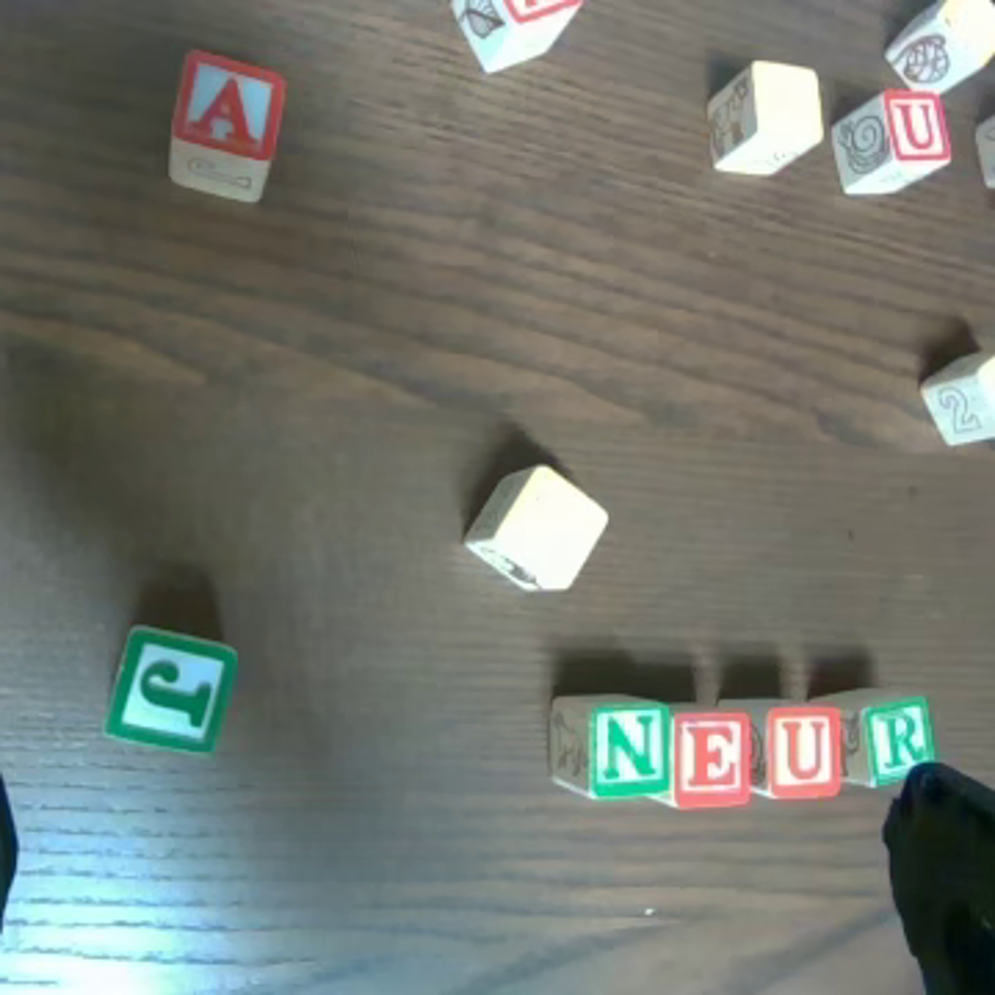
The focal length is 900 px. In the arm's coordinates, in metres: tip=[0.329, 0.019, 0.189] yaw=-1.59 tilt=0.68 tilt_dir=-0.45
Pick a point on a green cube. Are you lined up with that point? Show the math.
Green cube: pixel (175, 675)
Spot straight below the gripper: (233, 692)
Gap right in the picture ~ -0.019 m
Gap up in the picture ~ 0.007 m
Picture right, in the arm's axes = (cos(yaw), sin(yaw)) = (cos(-1.59), sin(-1.59)) = (-0.019, -1.000)
Picture up, in the arm's axes = (-sin(yaw), cos(yaw)) = (1.000, -0.019)
Move = gap right * picture right + gap up * picture up = -0.019 * (-0.019, -1.000) + 0.007 * (1.000, -0.019) = (0.007, 0.019) m
Target = tip + move = (0.329, 0.019) + (0.007, 0.019) = (0.336, 0.038) m
Length of the move = sqrt(0.007**2 + 0.019**2) = 0.02025 m
Lined up (within 0.02 m)? 0.02025 >= 0.02, so no
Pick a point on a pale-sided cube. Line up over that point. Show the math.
Pale-sided cube: pixel (764, 111)
Spot straight below the gripper: (233, 692)
Gap right in the picture ~ 0.180 m
Gap up in the picture ~ 0.213 m
Picture right, in the arm's axes = (cos(yaw), sin(yaw)) = (cos(-1.59), sin(-1.59)) = (-0.019, -1.000)
Picture up, in the arm's axes = (-sin(yaw), cos(yaw)) = (1.000, -0.019)
Move = gap right * picture right + gap up * picture up = 0.180 * (-0.019, -1.000) + 0.213 * (1.000, -0.019) = (0.210, -0.184) m
Target = tip + move = (0.329, 0.019) + (0.210, -0.184) = (0.539, -0.165) m
Length of the move = sqrt(0.210**2 + (-0.184)**2) = 0.279 m
Lined up before moving (within 0.02 m)? 0.279 >= 0.02, so no
